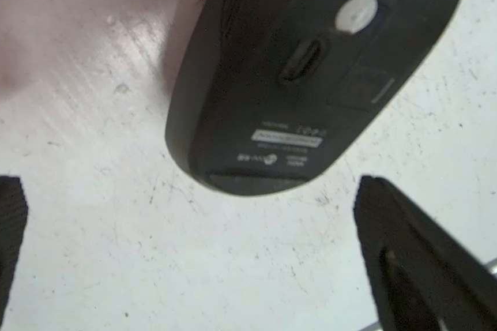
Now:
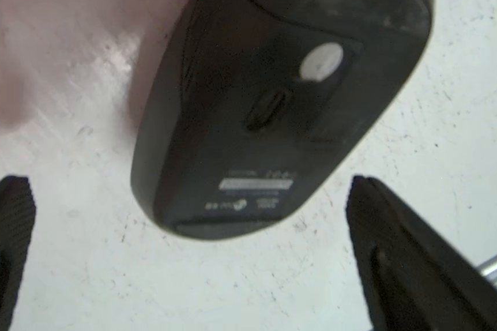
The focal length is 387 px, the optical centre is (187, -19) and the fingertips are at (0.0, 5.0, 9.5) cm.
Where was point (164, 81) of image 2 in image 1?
[201, 38]
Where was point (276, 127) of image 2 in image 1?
[309, 79]
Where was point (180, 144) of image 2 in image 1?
[218, 93]
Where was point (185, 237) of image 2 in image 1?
[216, 189]
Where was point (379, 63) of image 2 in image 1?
[411, 20]
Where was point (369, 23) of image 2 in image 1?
out of view
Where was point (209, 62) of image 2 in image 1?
[248, 11]
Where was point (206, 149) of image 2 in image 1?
[242, 98]
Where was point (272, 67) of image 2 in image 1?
[309, 15]
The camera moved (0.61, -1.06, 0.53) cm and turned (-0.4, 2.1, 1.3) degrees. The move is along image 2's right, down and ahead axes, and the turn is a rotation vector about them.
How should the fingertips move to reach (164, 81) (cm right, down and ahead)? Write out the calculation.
Same point in image 1: (201, 38)
Lens distortion: small
Without the rotation = (201, 38) rotated by (0.4, -2.1, -1.3) degrees = (188, 35)
Shift in y = 35 - 81 = -46 px
Pixels from centre = 35 - (-19) = 54 px
Depth = (focal length · move down - pixels from centre · move ahead) / shift = (387 · (-1.06) - 54 · 0.53) / (-46) = (-410.22 - 28.62) / (-46) = -438.84 / (-46) = 9.5 cm
Right of the camera ≈ -0.6 cm
Down from the camera ≈ 2.3 cm
Offset = (right, down, depth) - fingertips = (-0.6, 2.3, 9.5) - (0.0, 5.0, 9.5) = (-0.6, -2.7, 0.0) cm
Between the fingers? no
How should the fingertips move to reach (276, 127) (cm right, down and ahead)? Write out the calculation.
Same point in image 1: (309, 79)
Lens distortion: small
Without the rotation = (309, 79) rotated by (0.4, -2.1, -1.3) degrees = (296, 72)
Shift in y = 72 - 127 = -55 px
Pixels from centre = 72 - (-19) = 91 px
Depth = (focal length · move down - pixels from centre · move ahead) / shift = (387 · (-1.06) - 91 · 0.53) / (-55) = (-410.22 - 48.23) / (-55) = -458.45 / (-55) = 8.3 cm
Right of the camera ≈ 1.9 cm
Down from the camera ≈ 2.9 cm
Offset = (right, down, depth) - fingertips = (1.9, 2.9, 8.3) - (0.0, 5.0, 9.5) = (1.9, -2.1, -1.2) cm
Between the fingers? no
